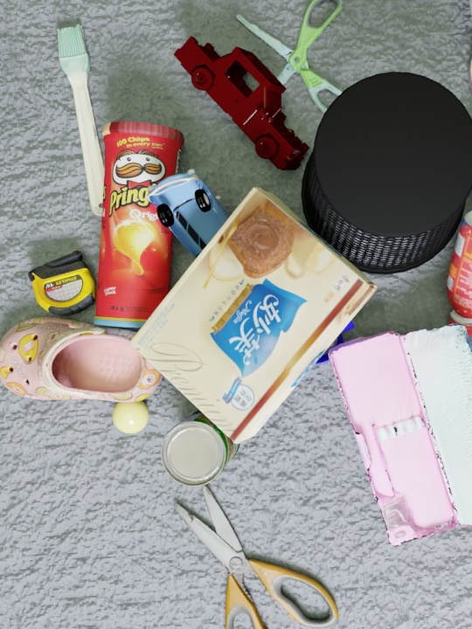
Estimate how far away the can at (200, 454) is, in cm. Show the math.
Edges: (217, 427), (172, 477)
Actual span parallel to the image plane: about 7.1 cm
Span in pixels = sqrt((217 - 172)^2 + (477 - 427)^2) = 67 px
Focal length: about 800 px
Distance = focal length * actual span / span in pixels = 800 * 7.1 / 67 = 84.8 cm
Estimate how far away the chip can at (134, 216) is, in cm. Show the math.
Edges: (143, 122), (134, 328)
Actual span parallel to the image plane: about 22.4 cm
Span in pixels = sqrt((143 - 134)^2 + (328 - 122)^2) = 206 px
Distance = focal length * actual span / span in pixels = 800 * 22.4 / 206 = 87.0 cm
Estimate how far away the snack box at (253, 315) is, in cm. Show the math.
Edges: (318, 236), (183, 396)
Actual span parallel to the image plane: about 20.8 cm
Span in pixels = sqrt((318 - 183)^2 + (396 - 236)^2) = 209 px
Distance = focal length * actual span / span in pixels = 800 * 20.8 / 209 = 79.6 cm
